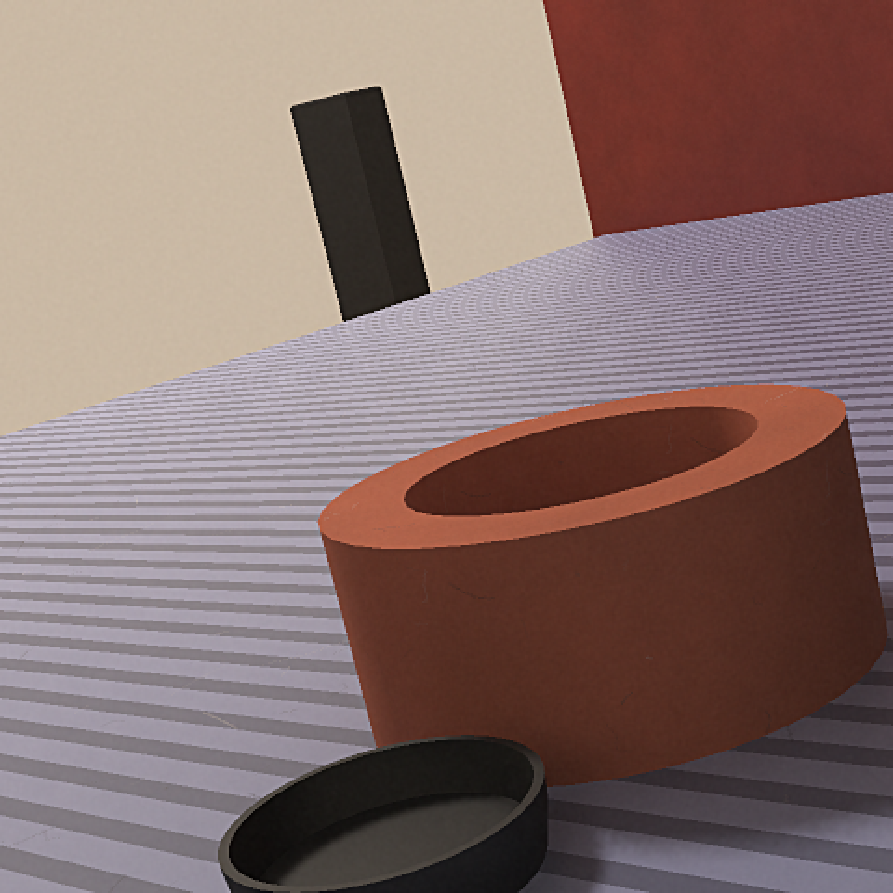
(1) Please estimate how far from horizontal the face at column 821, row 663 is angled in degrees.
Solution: 90
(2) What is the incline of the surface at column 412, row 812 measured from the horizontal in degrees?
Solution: 0
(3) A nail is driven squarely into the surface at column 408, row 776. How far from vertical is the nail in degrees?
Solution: 79
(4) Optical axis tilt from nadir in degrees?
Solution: 79
